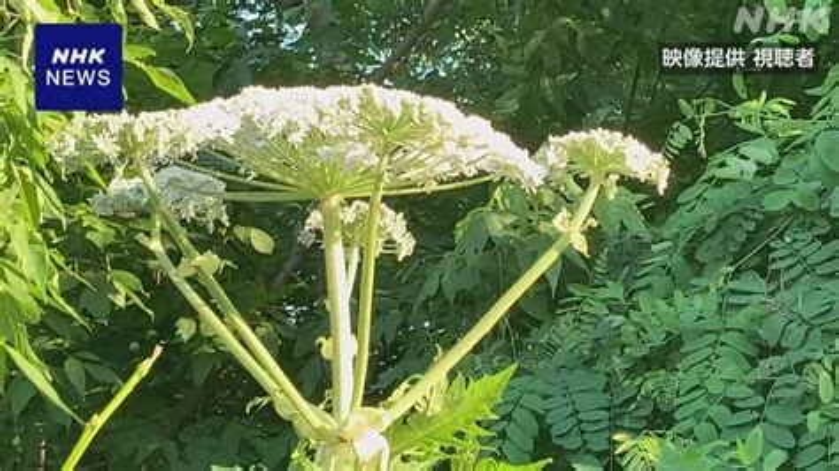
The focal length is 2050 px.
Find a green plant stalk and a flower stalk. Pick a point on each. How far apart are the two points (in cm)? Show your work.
Green plant stalk: at (232, 310), depth ≈ 200.9 cm
Flower stalk: at (229, 312), depth ≈ 200.3 cm
Gap across the image ≈ 0.3 cm
Depth gap = 200.9 − 200.3 = 0.6 cm
Total distance = √(gap across the image² + depth gap²) = √(0.3² + 0.6²) = 0.7 cm
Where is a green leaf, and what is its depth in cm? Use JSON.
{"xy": [452, 416], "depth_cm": 206.9}
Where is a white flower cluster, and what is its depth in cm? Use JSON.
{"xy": [308, 138], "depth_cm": 191.8}
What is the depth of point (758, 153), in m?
3.018
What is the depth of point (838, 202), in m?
2.843
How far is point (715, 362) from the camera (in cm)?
281.9
